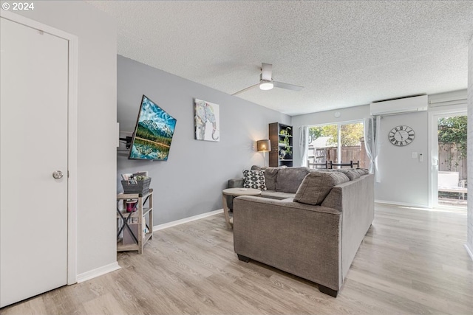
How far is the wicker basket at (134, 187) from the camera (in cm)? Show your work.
Edge pixels: (121, 183), (151, 180)
Physical span: about 34.6 cm
Span in pixels = sqrt((151 - 121)^2 + (183 - 180)^2) = 30 px
Focal length: about 200 px
Depth = focal length * physical span / span in pixels = 200 * 34.6 / 30 = 230.7 cm
